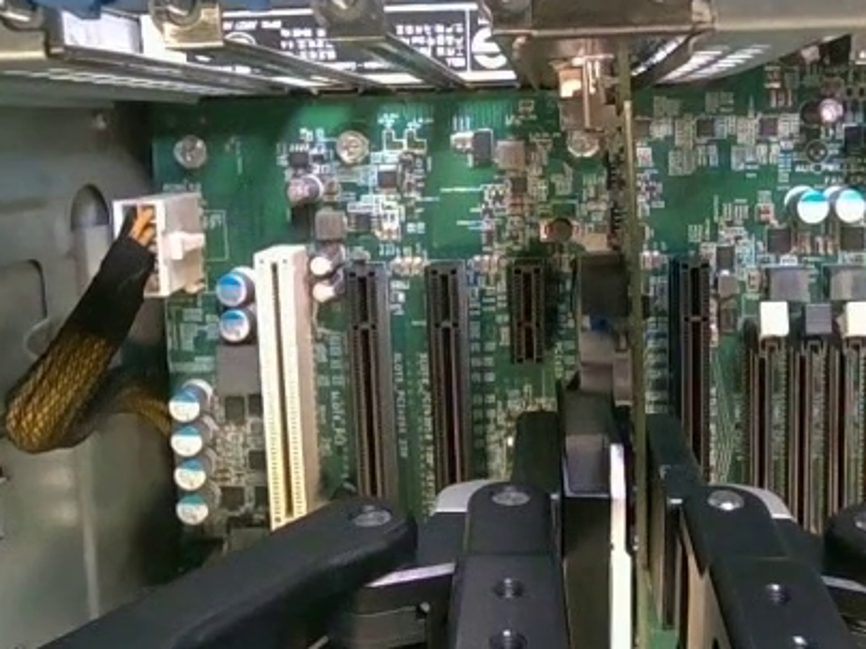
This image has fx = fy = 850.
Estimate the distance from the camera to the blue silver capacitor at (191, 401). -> It's 21.5 cm away.
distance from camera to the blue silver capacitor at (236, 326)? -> Its depth is about 21.4 cm.
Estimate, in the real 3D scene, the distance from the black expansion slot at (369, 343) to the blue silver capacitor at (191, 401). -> 4.8 cm or so.
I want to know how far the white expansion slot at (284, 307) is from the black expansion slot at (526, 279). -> Estimated: 6.0 cm.
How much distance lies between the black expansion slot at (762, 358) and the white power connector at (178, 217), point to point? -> Roughly 14.9 cm in a straight line.
